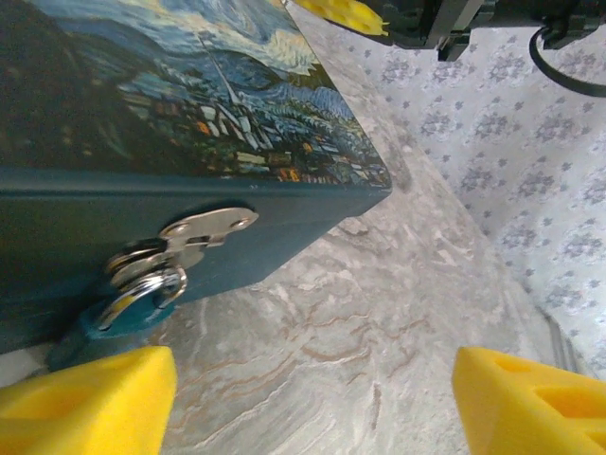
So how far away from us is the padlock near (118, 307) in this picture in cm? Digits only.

8

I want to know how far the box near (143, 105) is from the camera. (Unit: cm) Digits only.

6

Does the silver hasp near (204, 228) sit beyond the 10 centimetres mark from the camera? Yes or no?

No.

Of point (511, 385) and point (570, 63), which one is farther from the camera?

point (570, 63)

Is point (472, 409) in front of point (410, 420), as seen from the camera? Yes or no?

Yes.

